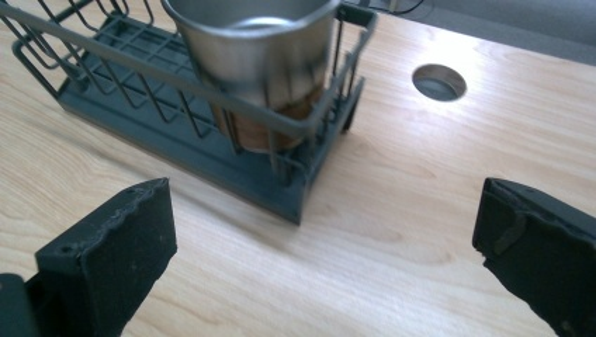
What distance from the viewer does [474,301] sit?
185mm

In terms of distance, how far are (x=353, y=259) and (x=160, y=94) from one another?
0.19 m

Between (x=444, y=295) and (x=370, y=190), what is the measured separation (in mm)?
82

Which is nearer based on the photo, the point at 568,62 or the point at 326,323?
the point at 326,323

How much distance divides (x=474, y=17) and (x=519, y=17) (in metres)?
0.22

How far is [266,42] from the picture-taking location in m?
0.12

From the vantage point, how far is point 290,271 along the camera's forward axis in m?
0.19

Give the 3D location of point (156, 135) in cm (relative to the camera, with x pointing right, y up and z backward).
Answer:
(-10.5, 2.5, -22.8)

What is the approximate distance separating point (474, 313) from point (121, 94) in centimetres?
29.3

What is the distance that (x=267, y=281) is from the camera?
191mm

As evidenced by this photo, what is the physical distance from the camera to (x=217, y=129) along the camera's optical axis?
217 mm

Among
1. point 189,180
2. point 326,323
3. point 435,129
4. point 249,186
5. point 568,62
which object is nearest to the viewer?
point 326,323

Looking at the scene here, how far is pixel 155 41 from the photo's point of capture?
253mm

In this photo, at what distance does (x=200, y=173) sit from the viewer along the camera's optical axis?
220 millimetres

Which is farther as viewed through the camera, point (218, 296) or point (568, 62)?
point (568, 62)

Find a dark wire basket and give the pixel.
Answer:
(132, 106)

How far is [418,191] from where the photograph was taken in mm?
223

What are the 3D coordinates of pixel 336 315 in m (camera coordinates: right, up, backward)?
(0.024, -0.087, -0.181)

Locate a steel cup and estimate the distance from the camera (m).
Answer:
[260, 48], 0.122 m
